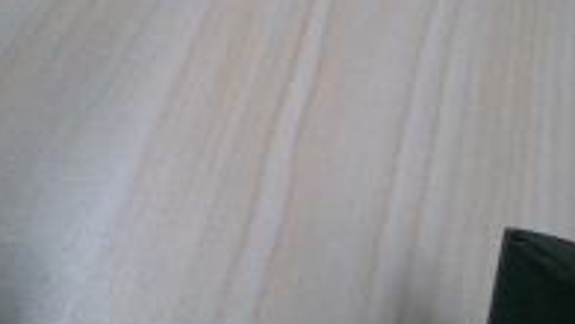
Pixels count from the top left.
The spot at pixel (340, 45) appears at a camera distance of 0.143 metres.
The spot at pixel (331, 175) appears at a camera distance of 0.124 metres.
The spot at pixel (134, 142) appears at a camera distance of 0.121 metres.
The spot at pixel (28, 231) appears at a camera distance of 0.107 metres.
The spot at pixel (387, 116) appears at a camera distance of 0.134 metres.
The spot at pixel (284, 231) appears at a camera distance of 0.116 metres.
